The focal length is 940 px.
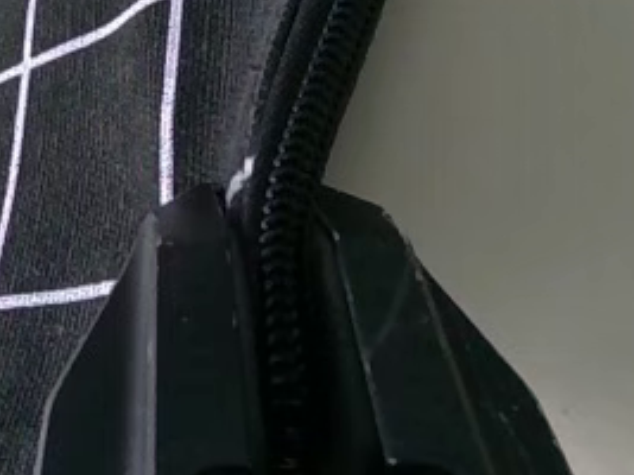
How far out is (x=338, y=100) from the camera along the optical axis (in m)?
0.092

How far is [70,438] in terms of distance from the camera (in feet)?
0.211

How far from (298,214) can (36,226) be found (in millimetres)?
63

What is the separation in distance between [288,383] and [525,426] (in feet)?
0.061

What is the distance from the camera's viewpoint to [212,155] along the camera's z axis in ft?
0.368

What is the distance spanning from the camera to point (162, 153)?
0.121m

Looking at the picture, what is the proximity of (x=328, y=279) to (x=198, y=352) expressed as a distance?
14mm

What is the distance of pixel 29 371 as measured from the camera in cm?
12.3

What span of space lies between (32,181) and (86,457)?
0.083 meters

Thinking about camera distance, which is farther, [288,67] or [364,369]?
[288,67]

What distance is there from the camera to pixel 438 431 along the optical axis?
6.6cm

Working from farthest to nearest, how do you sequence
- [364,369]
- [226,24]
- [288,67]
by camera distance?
[226,24], [288,67], [364,369]

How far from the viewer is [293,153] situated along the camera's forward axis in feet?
0.281

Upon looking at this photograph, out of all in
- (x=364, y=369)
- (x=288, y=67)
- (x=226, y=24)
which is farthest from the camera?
(x=226, y=24)

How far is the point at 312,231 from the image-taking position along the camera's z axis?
83 millimetres

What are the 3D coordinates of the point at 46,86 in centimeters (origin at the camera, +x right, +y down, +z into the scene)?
(-4.3, -2.4, 14.5)

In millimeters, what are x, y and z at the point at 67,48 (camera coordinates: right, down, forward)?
(-40, -30, 145)

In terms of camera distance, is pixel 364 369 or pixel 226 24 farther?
pixel 226 24

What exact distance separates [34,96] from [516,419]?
103 millimetres

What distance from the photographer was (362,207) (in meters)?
0.086

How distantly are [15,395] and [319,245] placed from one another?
6.2cm

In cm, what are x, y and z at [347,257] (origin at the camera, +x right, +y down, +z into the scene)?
(0.2, 0.2, 7.8)
